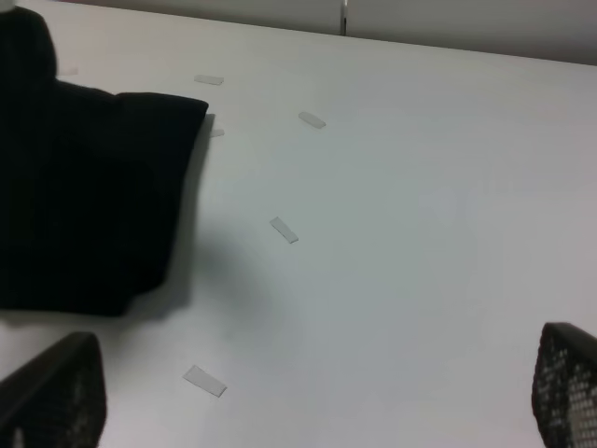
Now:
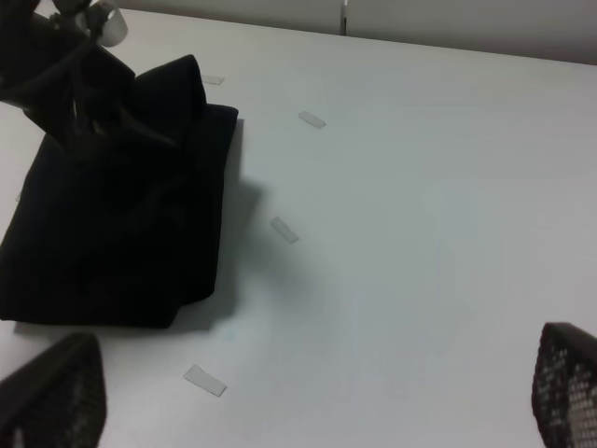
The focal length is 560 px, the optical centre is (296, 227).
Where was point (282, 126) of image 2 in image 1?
[281, 126]
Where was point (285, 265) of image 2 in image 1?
[285, 265]
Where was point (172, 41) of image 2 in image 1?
[170, 41]
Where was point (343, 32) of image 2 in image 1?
[343, 32]
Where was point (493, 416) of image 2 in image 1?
[495, 417]
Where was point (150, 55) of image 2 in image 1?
[149, 55]
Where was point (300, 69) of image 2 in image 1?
[300, 69]
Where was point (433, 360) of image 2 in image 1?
[434, 361]
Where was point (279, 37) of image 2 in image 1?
[278, 37]
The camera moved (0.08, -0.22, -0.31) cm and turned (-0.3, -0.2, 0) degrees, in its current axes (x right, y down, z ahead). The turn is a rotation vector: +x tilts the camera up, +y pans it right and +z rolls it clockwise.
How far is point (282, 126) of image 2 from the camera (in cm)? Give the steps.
Same point in image 1: (281, 126)
Lens distortion: small
With the camera's turn undone = (281, 126) rotated by (0.3, 0.2, 0) degrees = (283, 123)
Disparity in y = 123 - 126 = -3 px, too small to triangulate
Depth ≈ 54.5 cm
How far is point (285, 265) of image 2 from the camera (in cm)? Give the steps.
Same point in image 1: (285, 265)
Lens distortion: small
With the camera's turn undone = (285, 265) rotated by (0.3, 0.2, 0) degrees = (287, 262)
Disparity in y = 262 - 265 = -3 px, too small to triangulate
Depth ≈ 43.0 cm
